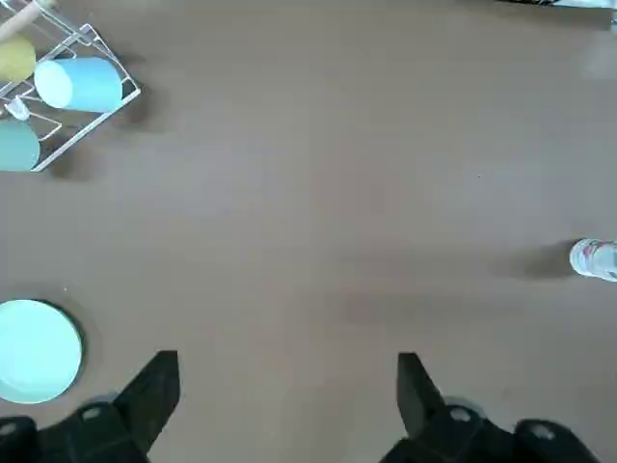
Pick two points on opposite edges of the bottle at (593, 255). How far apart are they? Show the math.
Physical size ~ 6.2 cm
Edges: (593, 239), (593, 276)
Apparent size = 276 - 239 = 37 px
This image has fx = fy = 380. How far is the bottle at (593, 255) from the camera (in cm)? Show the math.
Depth = focal length * physical size / apparent size = 380 * 6.2 / 37 = 63.7 cm
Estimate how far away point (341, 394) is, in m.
0.679
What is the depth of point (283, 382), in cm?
67.5
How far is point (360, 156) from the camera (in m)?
0.647
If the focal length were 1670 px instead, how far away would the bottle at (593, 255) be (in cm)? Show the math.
Depth = focal length * physical size / apparent size = 1670 * 6.2 / 37 = 279.8 cm
